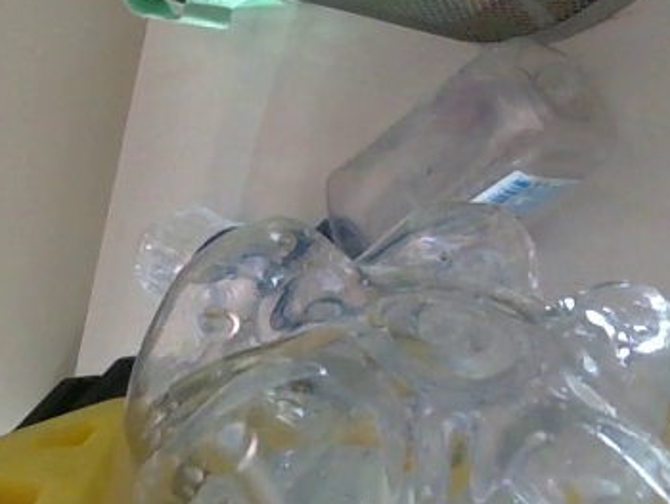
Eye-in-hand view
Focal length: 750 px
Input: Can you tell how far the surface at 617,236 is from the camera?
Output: Roughly 27.5cm.
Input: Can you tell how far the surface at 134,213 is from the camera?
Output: Roughly 62.9cm.
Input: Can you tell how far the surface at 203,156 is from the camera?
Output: Roughly 54.3cm.
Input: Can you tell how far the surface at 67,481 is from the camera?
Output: Roughly 7.5cm.
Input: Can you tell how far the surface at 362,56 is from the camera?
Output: Roughly 40.4cm.
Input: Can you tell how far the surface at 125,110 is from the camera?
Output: Roughly 68.4cm.
